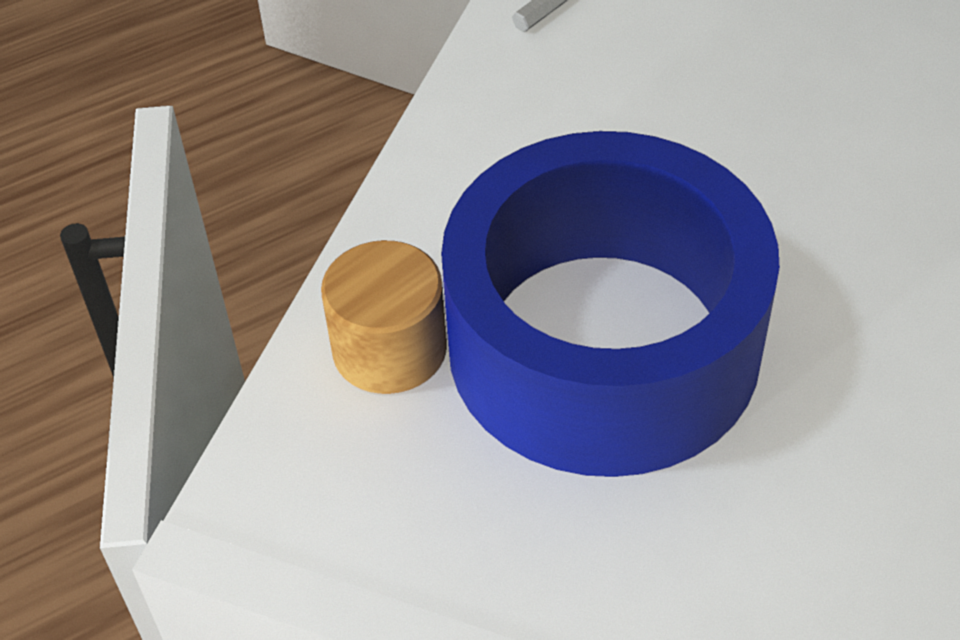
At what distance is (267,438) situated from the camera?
0.469 meters

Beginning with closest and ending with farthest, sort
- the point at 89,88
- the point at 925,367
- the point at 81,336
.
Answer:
the point at 925,367 → the point at 81,336 → the point at 89,88

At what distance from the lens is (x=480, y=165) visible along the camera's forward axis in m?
0.541

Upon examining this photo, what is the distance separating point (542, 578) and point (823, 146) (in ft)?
0.676

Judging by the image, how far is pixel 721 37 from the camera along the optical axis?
1.904 ft

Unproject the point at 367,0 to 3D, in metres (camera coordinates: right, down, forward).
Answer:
(-0.062, -0.175, 0.811)

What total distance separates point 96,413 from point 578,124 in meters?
0.304

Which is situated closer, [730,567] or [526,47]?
[730,567]

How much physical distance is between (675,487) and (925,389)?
0.295 ft

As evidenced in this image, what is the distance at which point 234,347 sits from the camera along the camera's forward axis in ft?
2.234

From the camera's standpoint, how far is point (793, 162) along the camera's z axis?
537 millimetres

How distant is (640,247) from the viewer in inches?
19.80

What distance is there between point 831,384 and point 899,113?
0.131 meters

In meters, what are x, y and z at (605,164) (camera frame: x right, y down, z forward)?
(0.040, -0.050, 0.475)

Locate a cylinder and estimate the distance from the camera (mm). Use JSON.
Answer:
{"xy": [385, 316], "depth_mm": 454}

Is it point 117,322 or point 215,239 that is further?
point 215,239

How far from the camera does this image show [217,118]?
846 mm

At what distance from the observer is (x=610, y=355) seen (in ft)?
1.395
